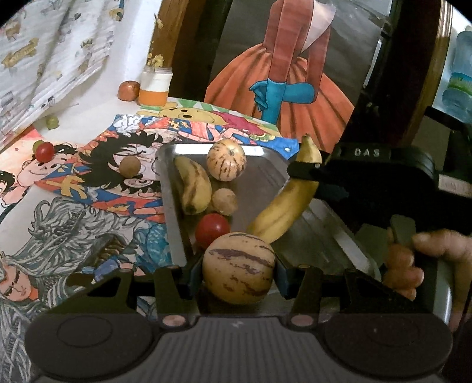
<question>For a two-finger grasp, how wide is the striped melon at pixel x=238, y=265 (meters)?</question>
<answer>Just about 0.043 m.</answer>
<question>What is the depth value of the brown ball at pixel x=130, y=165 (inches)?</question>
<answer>Looks like 9.1 in.</answer>
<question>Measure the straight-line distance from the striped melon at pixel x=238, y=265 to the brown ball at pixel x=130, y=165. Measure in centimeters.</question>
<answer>18.6 cm</answer>
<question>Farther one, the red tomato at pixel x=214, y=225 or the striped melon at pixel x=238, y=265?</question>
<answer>Probably the red tomato.</answer>
